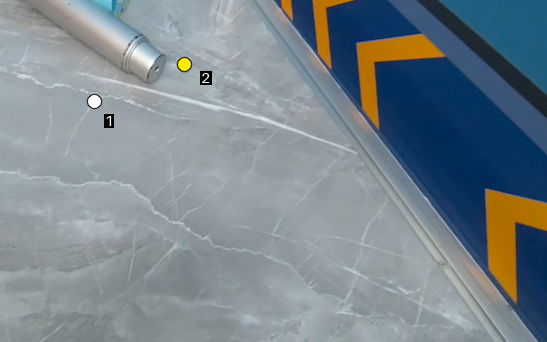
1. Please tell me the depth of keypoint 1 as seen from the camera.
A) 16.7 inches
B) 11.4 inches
B
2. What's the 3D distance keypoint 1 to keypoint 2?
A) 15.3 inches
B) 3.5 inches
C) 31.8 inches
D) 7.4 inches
B
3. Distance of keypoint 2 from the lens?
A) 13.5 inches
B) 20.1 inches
A
